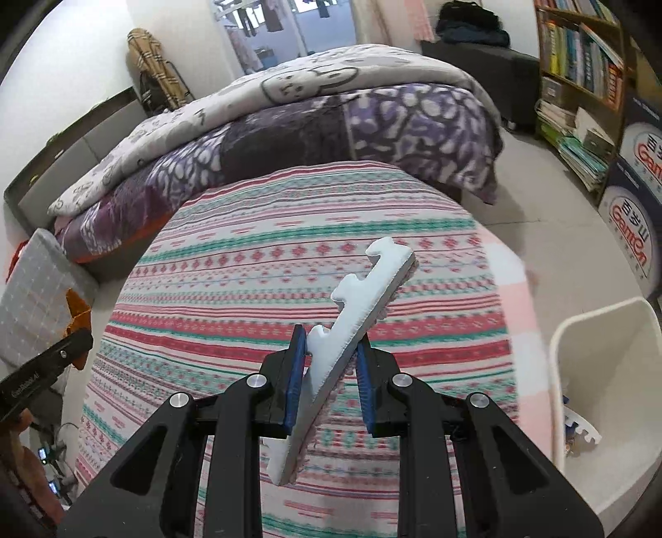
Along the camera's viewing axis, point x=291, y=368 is 8.5 centimetres out.
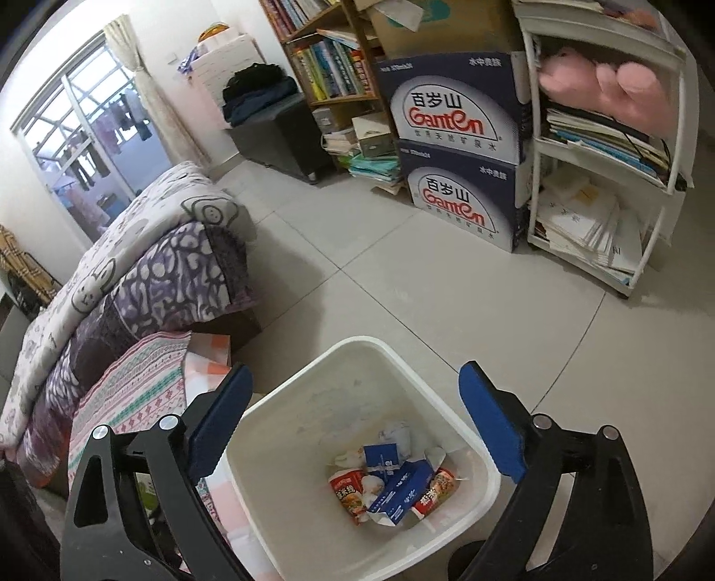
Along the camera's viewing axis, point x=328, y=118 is 90.6 centimetres out.
